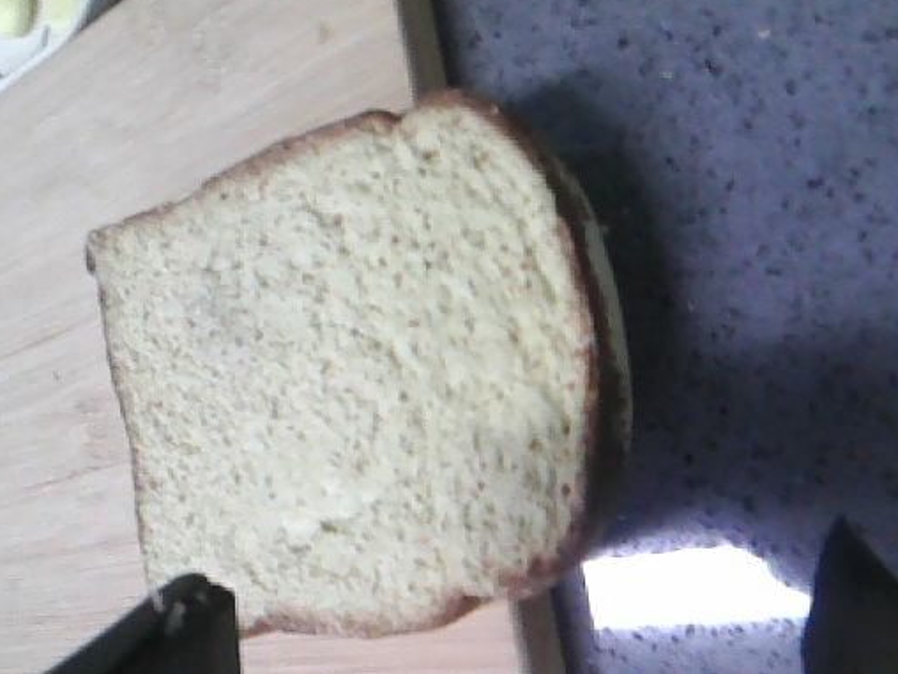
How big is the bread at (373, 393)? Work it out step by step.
True size ≈ 11.0 cm
Edge pixels: (323, 127), (417, 628)
Size in the image = √((417 − 323)² + (628 − 127)²) = 510 px
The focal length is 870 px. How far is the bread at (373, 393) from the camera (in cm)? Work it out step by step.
Distance = focal length × true size / size in the image = 870 × 11.0 / 510 = 18.8 cm
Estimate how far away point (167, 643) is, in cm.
9.6
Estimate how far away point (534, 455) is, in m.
0.166
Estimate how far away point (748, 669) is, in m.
0.179
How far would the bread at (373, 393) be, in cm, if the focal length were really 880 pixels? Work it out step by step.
Distance = focal length × true size / size in the image = 880 × 11.0 / 510 = 19.0 cm
